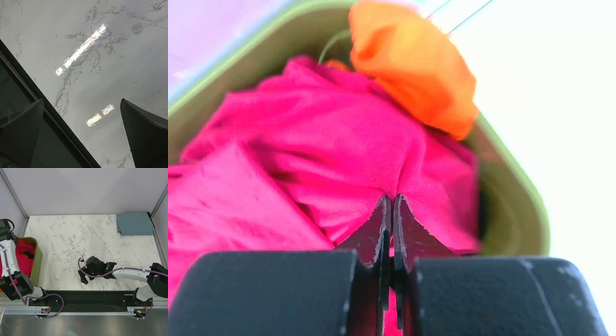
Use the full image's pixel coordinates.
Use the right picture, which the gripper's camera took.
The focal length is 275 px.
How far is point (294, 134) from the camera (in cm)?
18.2
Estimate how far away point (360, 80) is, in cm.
20.5
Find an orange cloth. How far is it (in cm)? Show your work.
Location: (413, 66)
Edge pixels: (390, 95), (441, 31)
Apparent span = sqrt((441 - 390)^2 + (95 - 31)^2) = 82 px
Physical span: about 5.3 cm
Distance = focal length * physical span / apparent span = 275 * 5.3 / 82 = 17.8 cm
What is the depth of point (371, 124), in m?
0.18
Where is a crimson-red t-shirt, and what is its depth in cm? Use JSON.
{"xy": [302, 147], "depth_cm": 18.2}
